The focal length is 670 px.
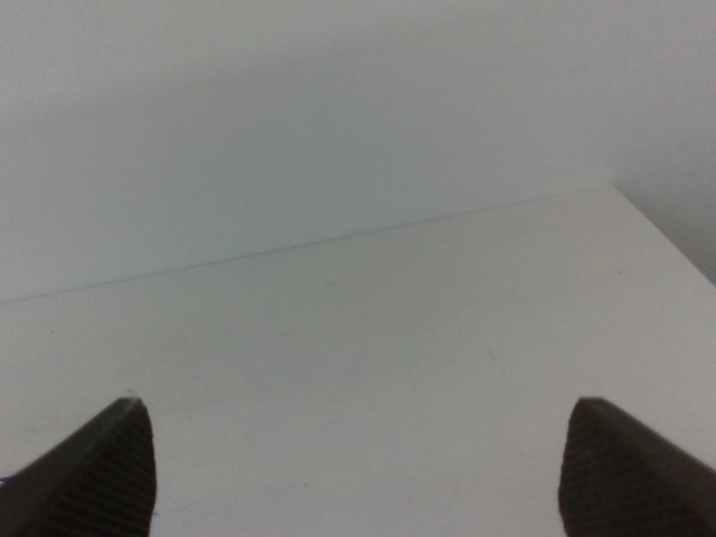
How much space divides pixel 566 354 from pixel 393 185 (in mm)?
265

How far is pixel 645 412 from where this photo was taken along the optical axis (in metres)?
0.375

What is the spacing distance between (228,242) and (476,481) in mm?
386

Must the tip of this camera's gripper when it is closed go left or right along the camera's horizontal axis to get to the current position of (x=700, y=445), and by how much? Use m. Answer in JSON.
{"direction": "right", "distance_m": 0.170}

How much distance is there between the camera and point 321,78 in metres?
0.593

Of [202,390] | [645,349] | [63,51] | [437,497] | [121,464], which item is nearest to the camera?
[121,464]

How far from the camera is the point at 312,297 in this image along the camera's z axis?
22.24 inches

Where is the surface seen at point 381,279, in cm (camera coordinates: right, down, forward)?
(1.9, 0.9, 56.9)

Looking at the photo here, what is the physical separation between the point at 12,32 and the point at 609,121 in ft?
1.731

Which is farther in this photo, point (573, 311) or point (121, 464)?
point (573, 311)

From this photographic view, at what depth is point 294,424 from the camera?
41.9 centimetres

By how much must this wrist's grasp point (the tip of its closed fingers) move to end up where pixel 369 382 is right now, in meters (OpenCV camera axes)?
(0.008, 0.042, 0.325)

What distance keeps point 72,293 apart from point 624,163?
0.549 metres

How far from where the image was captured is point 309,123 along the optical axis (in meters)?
0.610

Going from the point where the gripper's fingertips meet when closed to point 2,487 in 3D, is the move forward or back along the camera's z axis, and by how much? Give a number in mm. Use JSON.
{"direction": "back", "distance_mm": 35}

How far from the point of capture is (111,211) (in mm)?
640

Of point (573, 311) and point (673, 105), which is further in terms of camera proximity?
point (673, 105)

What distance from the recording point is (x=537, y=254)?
0.558 meters

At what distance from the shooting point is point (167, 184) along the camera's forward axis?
2.068 ft

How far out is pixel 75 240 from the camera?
25.71 inches

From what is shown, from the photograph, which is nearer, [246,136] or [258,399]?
[258,399]

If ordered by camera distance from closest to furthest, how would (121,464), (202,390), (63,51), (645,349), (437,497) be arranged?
(121,464) < (437,497) < (645,349) < (202,390) < (63,51)

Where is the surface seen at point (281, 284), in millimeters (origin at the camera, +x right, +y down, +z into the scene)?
(-68, 14, 597)

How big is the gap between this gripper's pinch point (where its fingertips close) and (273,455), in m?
0.292

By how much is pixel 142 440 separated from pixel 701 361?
0.376 metres

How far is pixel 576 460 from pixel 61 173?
0.608 meters

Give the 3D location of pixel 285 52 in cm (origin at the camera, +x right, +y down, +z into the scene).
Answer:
(-6.3, -18.6, 58.2)
